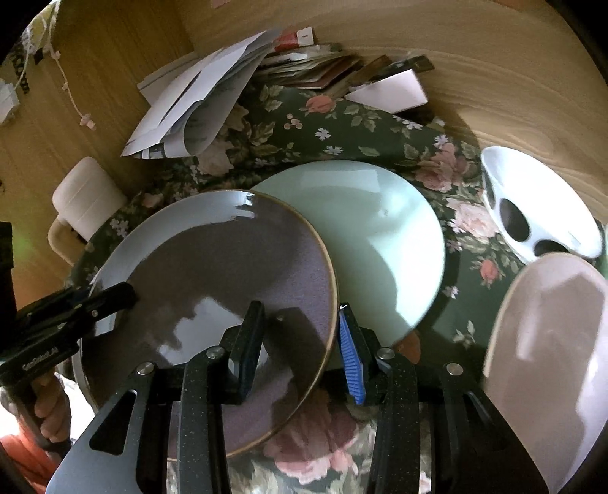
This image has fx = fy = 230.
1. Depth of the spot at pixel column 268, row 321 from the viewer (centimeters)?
About 12.3cm from the camera.
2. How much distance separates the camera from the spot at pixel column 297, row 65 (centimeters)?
It's roughly 14.8cm from the lens.
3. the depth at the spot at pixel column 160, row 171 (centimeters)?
27.9cm, roughly.
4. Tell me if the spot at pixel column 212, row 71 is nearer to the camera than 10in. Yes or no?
Yes.
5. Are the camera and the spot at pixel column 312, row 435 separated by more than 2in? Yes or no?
Yes.
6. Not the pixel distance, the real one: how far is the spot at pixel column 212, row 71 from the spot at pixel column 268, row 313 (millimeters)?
Around 194mm.
